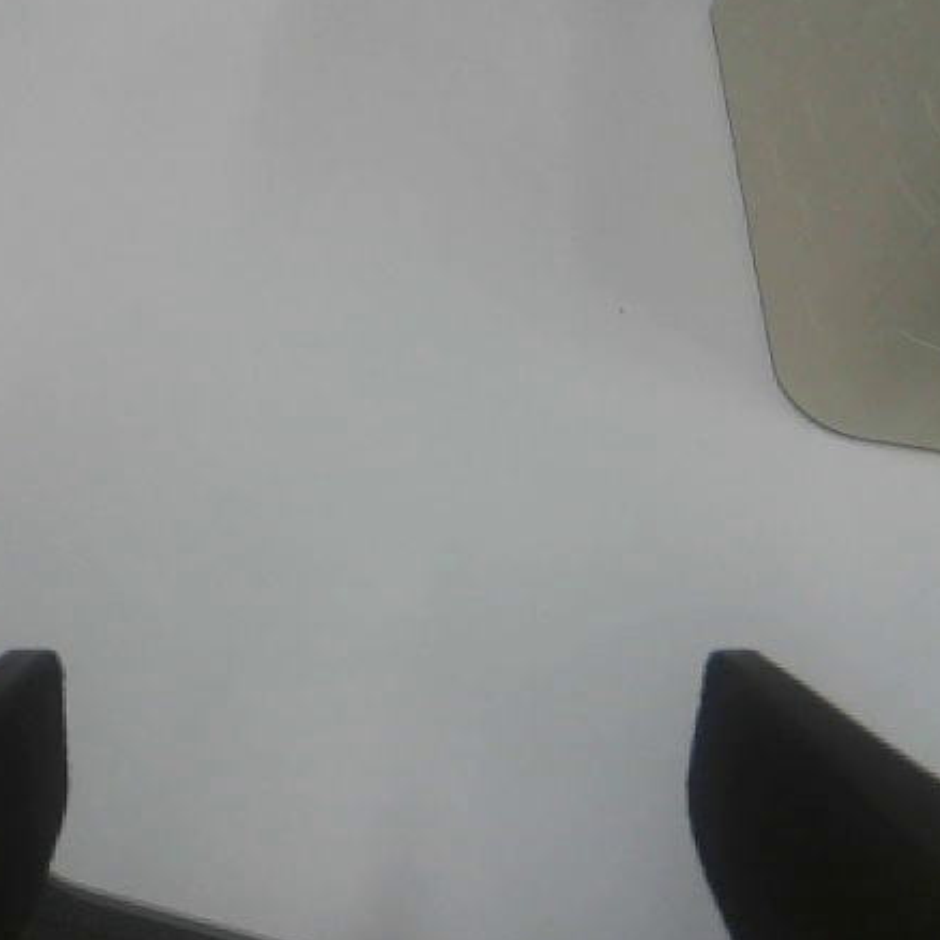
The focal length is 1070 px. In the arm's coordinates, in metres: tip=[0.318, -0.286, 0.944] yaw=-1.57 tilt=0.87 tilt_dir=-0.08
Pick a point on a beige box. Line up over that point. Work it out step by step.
Beige box: pixel (908, 209)
Spot straight below the gripper: (291, 922)
Error right in the image: about 0.195 m
Error up in the image: about 0.214 m
Image right, in the arm's axes = (cos(yaw), sin(yaw)) = (cos(-1.57), sin(-1.57)) = (0.001, -1.000)
Image up, in the arm's axes = (-sin(yaw), cos(yaw)) = (1.000, 0.001)
Move = error right * image right + error up * image up = 0.195 * (0.001, -1.000) + 0.214 * (1.000, 0.001) = (0.214, -0.195) m
Goal = tip + move = (0.318, -0.286) + (0.214, -0.195) = (0.532, -0.481) m
Distance to move = sqrt(0.214^2 + (-0.195)^2) = 0.290 m
Lined up to begin with (within 0.02 m)? 0.290 >= 0.02, so no
